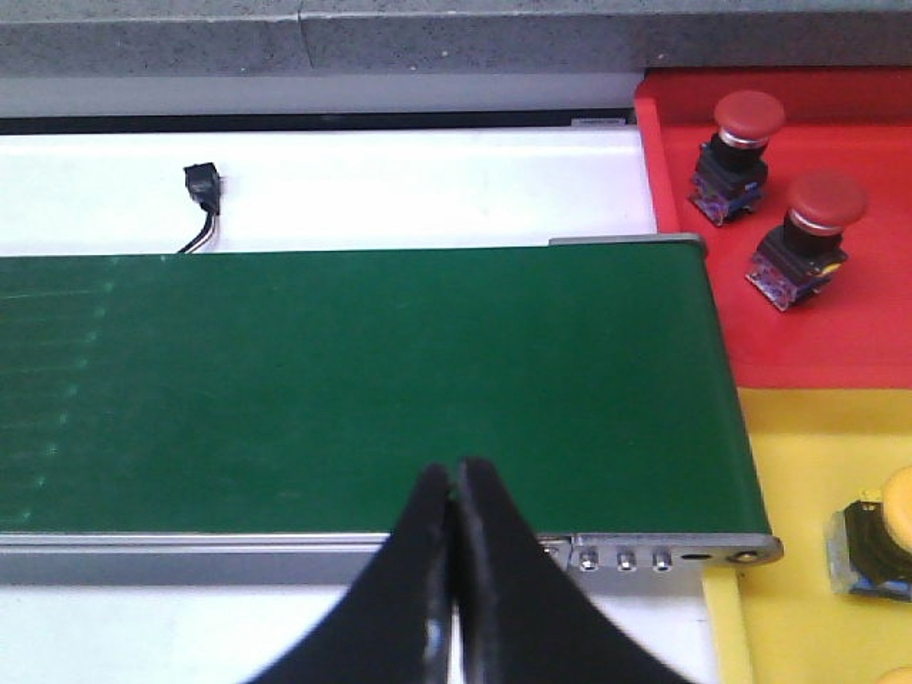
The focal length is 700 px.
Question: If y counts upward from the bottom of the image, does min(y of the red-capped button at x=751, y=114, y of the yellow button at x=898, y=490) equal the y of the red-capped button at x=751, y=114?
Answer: No.

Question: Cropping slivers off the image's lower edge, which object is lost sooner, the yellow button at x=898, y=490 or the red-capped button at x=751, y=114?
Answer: The yellow button.

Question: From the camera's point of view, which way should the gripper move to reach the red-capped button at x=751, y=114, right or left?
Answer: Right.

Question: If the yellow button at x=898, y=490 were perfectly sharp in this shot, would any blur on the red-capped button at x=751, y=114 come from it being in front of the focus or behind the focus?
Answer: Behind the focus.

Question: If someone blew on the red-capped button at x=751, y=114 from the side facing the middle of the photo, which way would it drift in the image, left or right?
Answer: Right.

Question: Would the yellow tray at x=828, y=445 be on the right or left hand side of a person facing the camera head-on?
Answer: Left.

